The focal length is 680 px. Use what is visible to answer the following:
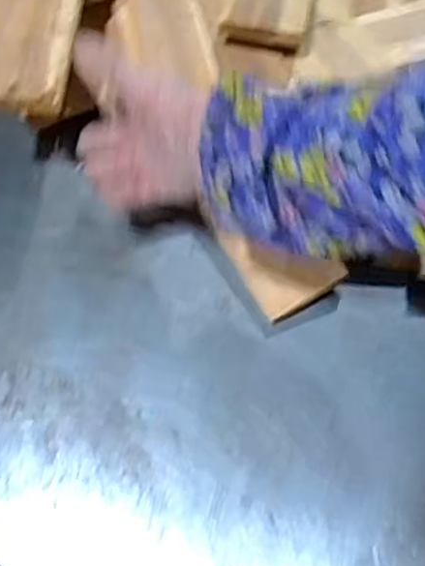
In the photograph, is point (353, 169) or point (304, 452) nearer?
point (353, 169)

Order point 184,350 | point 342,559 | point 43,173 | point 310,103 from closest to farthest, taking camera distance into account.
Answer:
point 310,103 → point 342,559 → point 184,350 → point 43,173

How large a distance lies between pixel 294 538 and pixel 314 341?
16.5 centimetres

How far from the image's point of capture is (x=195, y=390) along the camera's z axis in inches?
23.22

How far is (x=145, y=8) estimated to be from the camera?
0.632 metres

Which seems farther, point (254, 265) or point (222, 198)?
point (254, 265)

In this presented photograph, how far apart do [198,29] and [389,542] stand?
0.477 metres

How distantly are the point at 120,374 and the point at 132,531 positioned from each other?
12.9cm

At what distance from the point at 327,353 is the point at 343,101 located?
246 millimetres

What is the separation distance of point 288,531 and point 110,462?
15.4 centimetres

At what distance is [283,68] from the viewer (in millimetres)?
655

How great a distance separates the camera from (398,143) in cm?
40.4

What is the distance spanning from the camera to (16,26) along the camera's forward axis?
55.9 centimetres

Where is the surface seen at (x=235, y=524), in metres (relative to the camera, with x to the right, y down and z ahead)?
(0.018, 0.193, 0.552)

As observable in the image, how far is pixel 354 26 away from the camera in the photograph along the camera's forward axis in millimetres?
680

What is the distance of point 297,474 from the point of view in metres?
0.568

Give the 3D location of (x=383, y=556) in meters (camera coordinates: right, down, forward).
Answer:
(0.133, 0.213, 0.542)

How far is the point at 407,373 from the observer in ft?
1.985

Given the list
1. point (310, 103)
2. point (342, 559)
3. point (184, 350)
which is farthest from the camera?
point (184, 350)

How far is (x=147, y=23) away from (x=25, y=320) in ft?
0.968

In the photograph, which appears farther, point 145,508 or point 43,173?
point 43,173

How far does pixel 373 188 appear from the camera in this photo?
427mm

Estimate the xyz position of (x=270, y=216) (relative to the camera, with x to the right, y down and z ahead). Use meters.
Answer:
(0.040, -0.046, 0.470)
